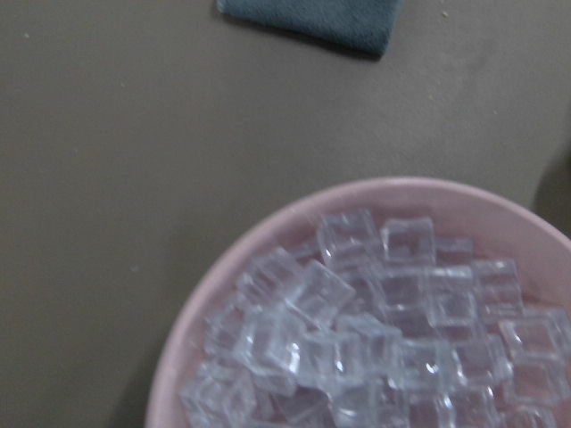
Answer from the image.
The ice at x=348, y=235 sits 20 centimeters from the camera.
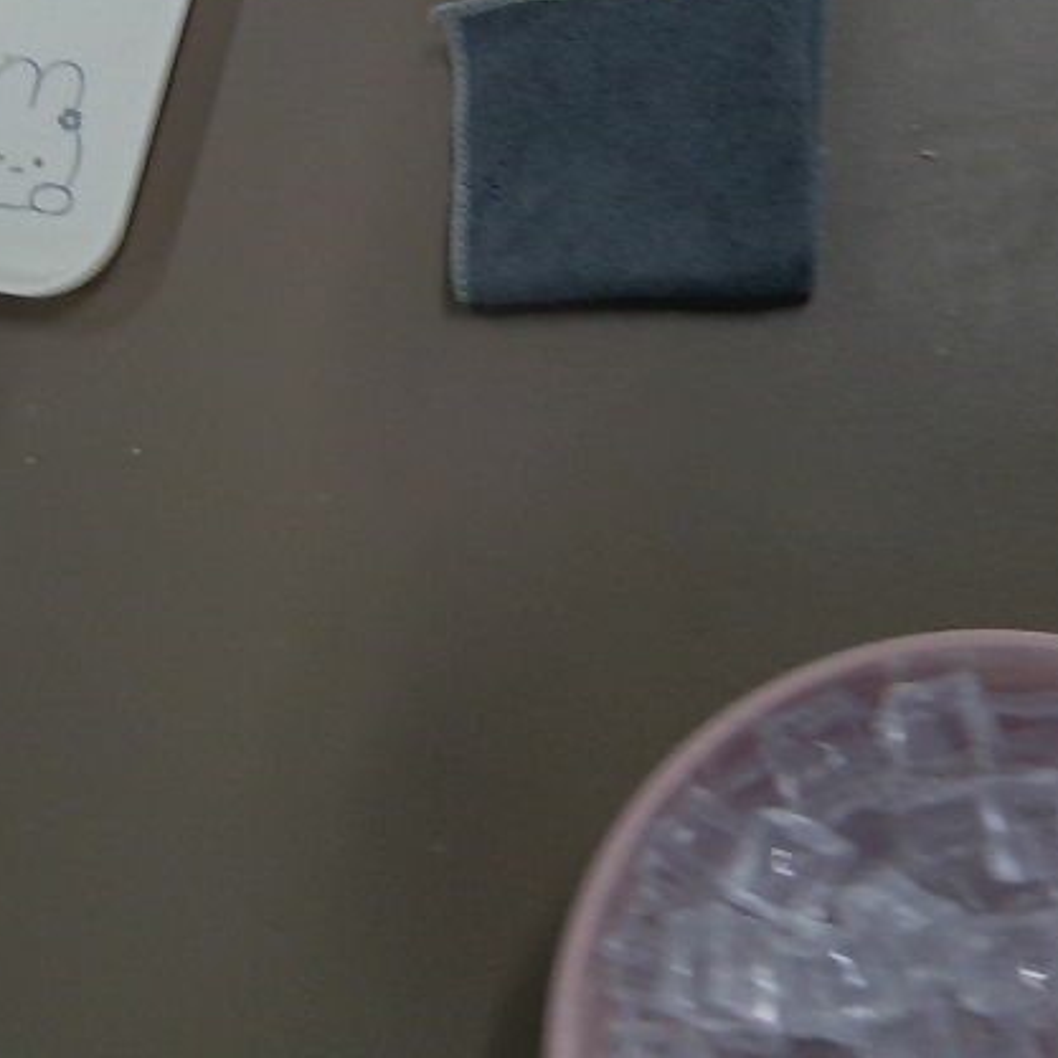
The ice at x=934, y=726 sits 30 centimeters from the camera.
